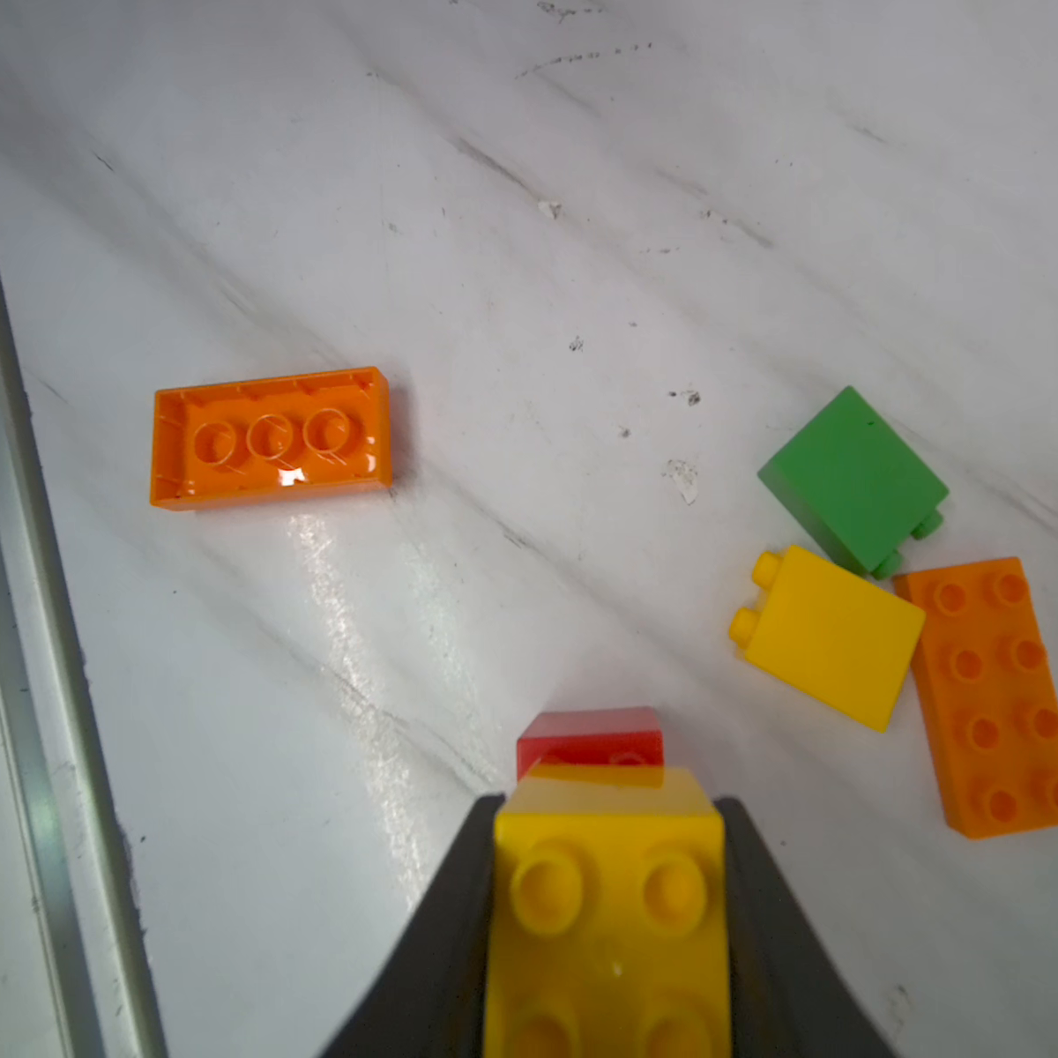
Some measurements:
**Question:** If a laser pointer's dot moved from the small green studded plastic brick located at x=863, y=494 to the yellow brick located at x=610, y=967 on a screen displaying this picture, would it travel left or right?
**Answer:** left

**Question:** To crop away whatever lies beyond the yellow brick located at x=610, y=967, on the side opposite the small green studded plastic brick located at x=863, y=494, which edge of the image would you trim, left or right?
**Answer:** left

